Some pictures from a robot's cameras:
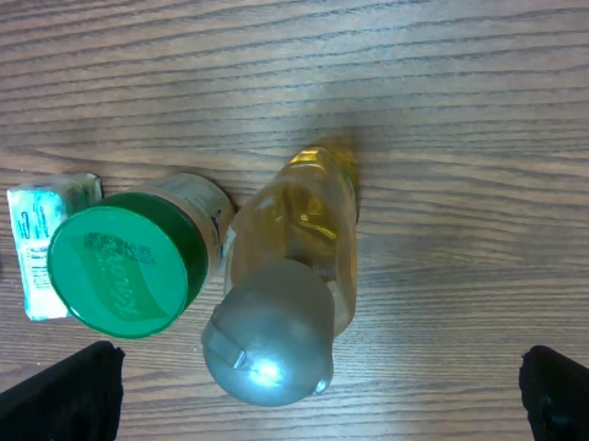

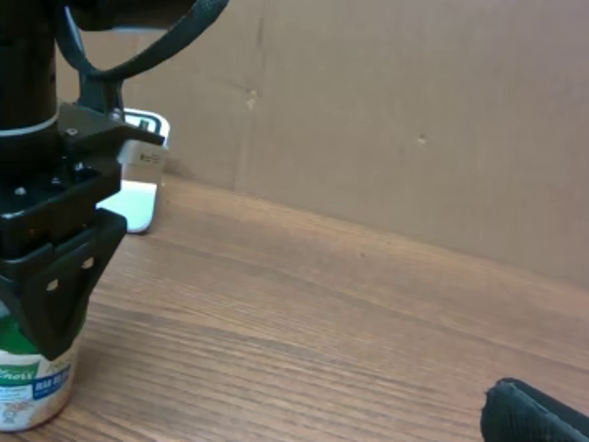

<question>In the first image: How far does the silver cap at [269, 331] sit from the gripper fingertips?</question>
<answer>18 mm</answer>
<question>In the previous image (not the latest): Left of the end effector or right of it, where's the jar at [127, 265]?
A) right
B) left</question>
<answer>B)</answer>
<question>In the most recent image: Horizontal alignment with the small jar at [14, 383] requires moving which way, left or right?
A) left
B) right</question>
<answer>A)</answer>
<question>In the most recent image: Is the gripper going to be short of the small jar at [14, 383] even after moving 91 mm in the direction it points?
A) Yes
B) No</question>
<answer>A)</answer>
